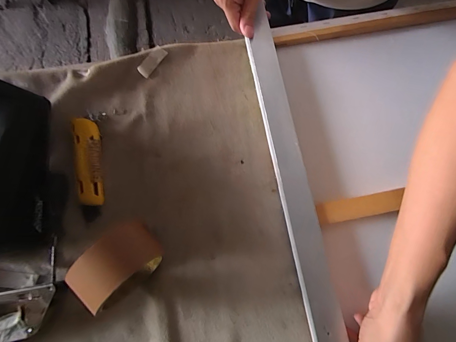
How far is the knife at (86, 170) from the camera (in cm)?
35.7
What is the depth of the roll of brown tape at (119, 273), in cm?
29.2
